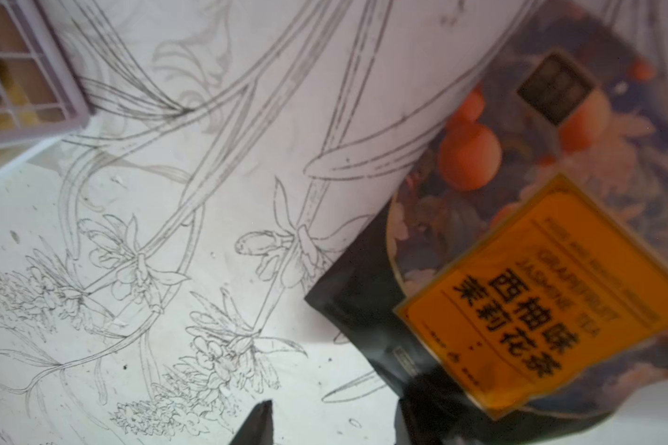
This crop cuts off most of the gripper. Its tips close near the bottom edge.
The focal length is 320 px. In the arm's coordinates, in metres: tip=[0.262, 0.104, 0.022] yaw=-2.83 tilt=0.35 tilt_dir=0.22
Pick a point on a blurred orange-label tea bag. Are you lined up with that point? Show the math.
Blurred orange-label tea bag: pixel (549, 283)
Going straight down, the gripper lands at: (352, 379)
Gap right in the picture ≈ 0.044 m
Gap up in the picture ≈ 0.052 m
Picture right, in the arm's axes = (cos(yaw), sin(yaw)) = (cos(-2.83), sin(-2.83)) = (-0.952, -0.307)
Picture up, in the arm's axes = (-sin(yaw), cos(yaw)) = (0.307, -0.952)
Move = gap right · picture right + gap up · picture up = 0.044 · (-0.952, -0.307) + 0.052 · (0.307, -0.952) = (-0.026, -0.063) m
Target = tip + move = (0.262, 0.104) + (-0.026, -0.063) = (0.236, 0.041) m
Distance to move = √((-0.026)² + (-0.063)²) = 0.068 m
Lined up (within 0.02 m)? 0.068 ≥ 0.02, so no
